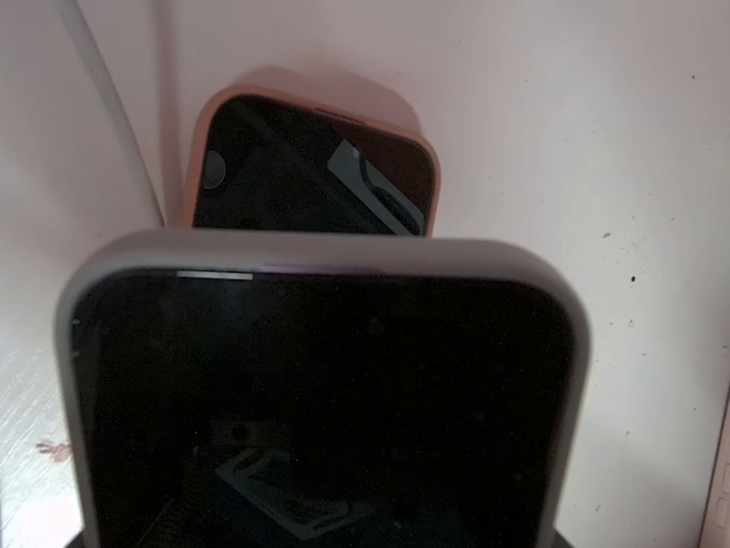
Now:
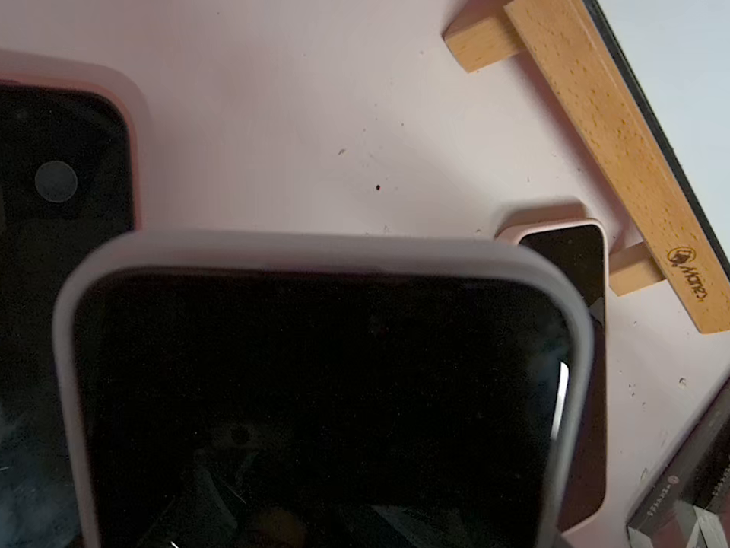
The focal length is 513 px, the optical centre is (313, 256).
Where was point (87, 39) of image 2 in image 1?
[412, 90]
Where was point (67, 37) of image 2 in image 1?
[396, 85]
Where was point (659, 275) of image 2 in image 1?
out of view
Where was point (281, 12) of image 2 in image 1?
[583, 89]
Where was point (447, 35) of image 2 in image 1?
out of view
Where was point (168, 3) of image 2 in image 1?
[485, 66]
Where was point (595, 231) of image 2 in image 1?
out of view
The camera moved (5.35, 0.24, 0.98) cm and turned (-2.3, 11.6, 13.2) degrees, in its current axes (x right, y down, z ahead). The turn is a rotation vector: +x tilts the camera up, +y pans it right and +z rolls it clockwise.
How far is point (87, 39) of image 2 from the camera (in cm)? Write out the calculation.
Same point in image 1: (412, 90)
Lens distortion: small, but non-square pixels can throw off triangulation
Depth ≈ 15.4 cm
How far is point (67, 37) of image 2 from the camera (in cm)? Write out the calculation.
Same point in image 1: (396, 85)
Lens distortion: small, but non-square pixels can throw off triangulation
Depth ≈ 15.1 cm
